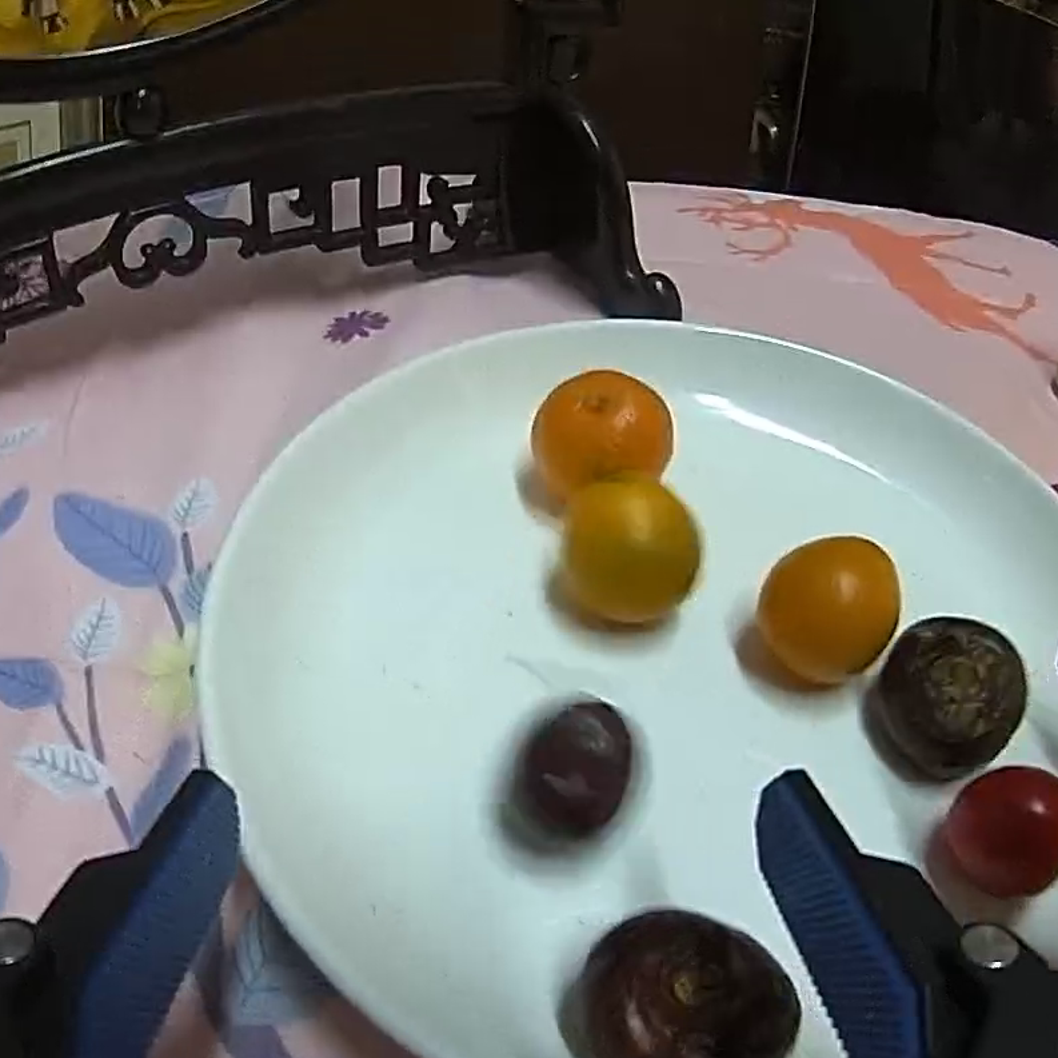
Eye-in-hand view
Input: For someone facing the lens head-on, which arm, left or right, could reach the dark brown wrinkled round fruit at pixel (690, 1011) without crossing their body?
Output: left
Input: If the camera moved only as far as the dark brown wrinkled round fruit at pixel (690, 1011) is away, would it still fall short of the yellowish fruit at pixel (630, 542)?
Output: yes
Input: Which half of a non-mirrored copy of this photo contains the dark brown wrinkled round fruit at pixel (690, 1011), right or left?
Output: right
